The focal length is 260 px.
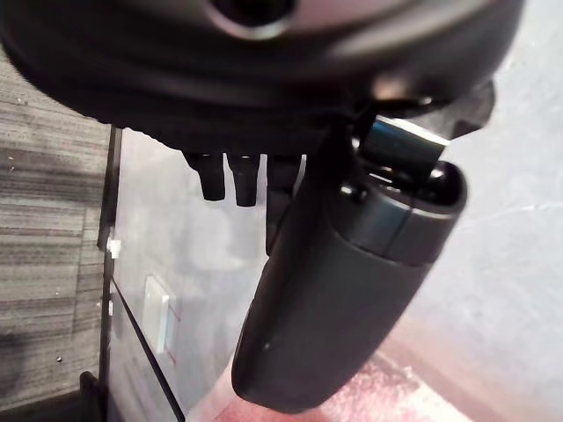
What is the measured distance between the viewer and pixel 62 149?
62.1cm

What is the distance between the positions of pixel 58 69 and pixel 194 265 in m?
0.31

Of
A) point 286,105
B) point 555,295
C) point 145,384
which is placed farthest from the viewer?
point 145,384

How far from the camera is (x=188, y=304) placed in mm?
347

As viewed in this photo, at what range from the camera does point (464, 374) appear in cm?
11.6

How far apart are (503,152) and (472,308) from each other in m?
0.07

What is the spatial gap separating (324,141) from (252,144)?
18 millimetres

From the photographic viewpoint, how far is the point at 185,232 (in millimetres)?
366

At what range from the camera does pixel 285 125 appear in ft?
0.19

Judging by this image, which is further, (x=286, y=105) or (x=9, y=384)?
(x=9, y=384)

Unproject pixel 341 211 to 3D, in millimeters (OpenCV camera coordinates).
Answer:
(12, -2, 51)

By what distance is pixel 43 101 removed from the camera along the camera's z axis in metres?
0.59

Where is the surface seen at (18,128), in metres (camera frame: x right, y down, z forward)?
(-0.571, -0.201, 0.568)

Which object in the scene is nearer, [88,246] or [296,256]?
[296,256]

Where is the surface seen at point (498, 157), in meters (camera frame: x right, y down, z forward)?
(0.095, -0.027, 0.115)

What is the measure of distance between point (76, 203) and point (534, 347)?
0.82 m

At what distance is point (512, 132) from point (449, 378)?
0.11 meters

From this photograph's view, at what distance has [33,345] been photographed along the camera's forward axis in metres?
0.64

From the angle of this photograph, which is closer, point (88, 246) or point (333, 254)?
point (333, 254)

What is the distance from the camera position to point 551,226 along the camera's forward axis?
10.1 cm

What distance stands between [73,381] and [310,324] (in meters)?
0.95

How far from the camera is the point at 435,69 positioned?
0.04 metres

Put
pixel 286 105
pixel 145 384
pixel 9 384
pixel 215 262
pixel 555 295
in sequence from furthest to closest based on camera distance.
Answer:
pixel 9 384, pixel 145 384, pixel 215 262, pixel 555 295, pixel 286 105
